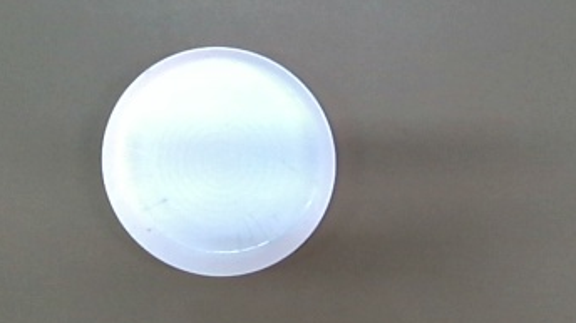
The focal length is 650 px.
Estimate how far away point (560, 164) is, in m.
0.524
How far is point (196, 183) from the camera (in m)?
0.528
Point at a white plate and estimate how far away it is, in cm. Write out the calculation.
Pixel: (218, 161)
Edges: (136, 79), (301, 243)
Span in the image = sqrt((301 - 136)**2 + (243 - 79)**2) = 233 px
True span ~ 18.4 cm
Depth = focal length * true span / span in the image = 650 * 18.4 / 233 = 51.3 cm
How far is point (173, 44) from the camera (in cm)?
51.0
